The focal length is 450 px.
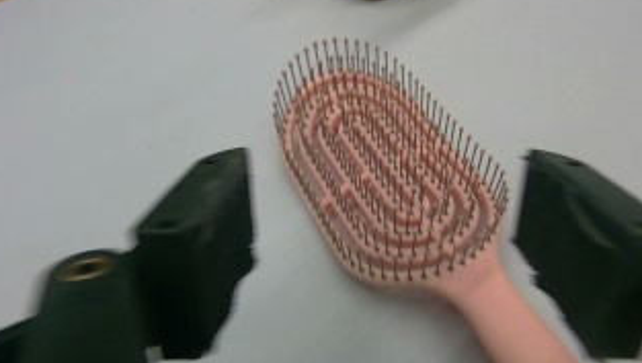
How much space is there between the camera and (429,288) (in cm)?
16.3

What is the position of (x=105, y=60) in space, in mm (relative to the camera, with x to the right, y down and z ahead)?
(-136, -77, 294)

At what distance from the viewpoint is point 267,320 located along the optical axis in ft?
0.56

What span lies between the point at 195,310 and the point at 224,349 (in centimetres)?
10.0

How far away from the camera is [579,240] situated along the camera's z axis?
0.08 m

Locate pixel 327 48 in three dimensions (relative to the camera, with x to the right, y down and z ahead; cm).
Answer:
(0.4, -7.9, 26.6)

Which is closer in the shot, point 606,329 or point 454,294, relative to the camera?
point 606,329

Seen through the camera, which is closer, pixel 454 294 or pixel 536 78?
pixel 454 294

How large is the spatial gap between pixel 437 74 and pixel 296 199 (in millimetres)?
105

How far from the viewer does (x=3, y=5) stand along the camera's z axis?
358mm

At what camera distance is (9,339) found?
0.222 feet

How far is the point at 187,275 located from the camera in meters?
0.07

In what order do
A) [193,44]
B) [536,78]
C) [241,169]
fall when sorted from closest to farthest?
[241,169] → [536,78] → [193,44]

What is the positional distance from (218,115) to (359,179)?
9.3cm

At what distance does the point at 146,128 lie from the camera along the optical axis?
24.9 centimetres

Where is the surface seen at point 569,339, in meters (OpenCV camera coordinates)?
(0.088, 0.056, 0.148)

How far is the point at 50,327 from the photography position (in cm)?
6.2

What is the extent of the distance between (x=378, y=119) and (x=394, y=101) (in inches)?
0.65

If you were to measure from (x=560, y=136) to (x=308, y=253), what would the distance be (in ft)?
0.43

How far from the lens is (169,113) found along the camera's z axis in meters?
0.25

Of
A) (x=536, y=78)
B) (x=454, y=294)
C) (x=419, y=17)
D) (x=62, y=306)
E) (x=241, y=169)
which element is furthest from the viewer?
(x=419, y=17)

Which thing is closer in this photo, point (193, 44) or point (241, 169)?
point (241, 169)

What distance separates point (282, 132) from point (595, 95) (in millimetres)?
159
